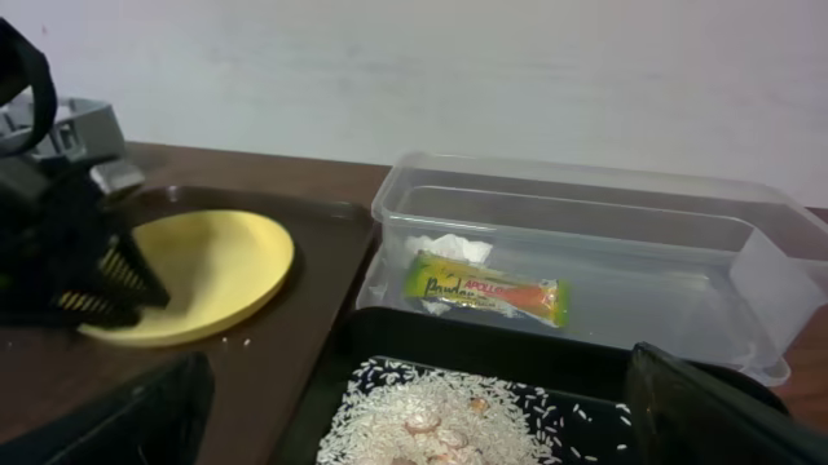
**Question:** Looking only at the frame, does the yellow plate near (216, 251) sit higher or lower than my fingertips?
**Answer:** higher

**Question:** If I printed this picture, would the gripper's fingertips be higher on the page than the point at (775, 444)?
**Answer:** yes

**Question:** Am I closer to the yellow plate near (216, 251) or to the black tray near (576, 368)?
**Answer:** black tray

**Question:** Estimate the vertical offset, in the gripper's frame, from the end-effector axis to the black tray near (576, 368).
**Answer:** 0.127 m down

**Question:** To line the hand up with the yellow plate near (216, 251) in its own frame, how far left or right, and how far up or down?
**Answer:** 0.195 m left, 0.121 m down

